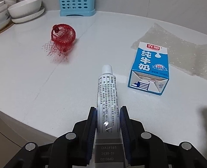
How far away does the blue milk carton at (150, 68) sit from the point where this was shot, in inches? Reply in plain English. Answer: The range from the camera to the blue milk carton at (150, 68) is 8.4 inches.
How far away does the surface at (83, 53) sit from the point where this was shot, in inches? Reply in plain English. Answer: The range from the camera to the surface at (83, 53) is 12.4 inches.
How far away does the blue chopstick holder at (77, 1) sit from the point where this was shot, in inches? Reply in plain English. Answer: The range from the camera to the blue chopstick holder at (77, 1) is 18.1 inches.
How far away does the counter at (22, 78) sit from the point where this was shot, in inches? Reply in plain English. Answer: The range from the camera to the counter at (22, 78) is 10.0 inches.
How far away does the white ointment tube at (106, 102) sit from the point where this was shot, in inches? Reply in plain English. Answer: The range from the camera to the white ointment tube at (106, 102) is 4.9 inches.
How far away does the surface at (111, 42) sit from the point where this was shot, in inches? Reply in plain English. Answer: The range from the camera to the surface at (111, 42) is 13.9 inches.
